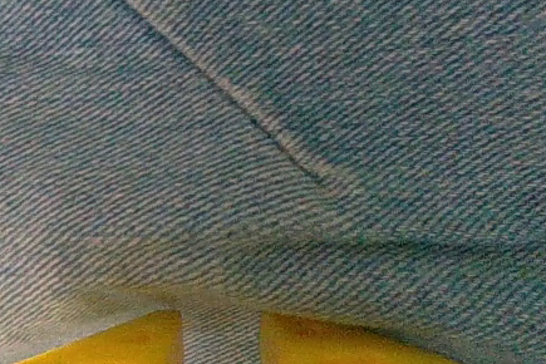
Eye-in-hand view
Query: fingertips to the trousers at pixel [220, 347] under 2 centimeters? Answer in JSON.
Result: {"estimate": true}
